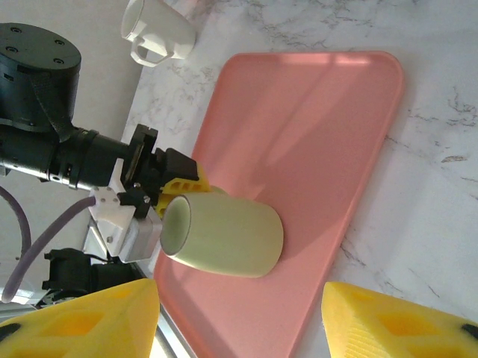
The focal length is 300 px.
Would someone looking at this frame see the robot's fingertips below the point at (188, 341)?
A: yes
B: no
B
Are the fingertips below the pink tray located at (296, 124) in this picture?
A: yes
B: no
A
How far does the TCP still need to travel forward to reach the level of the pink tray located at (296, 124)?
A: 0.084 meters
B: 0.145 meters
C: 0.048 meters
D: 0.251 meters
D
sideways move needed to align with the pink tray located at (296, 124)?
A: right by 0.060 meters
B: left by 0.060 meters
A
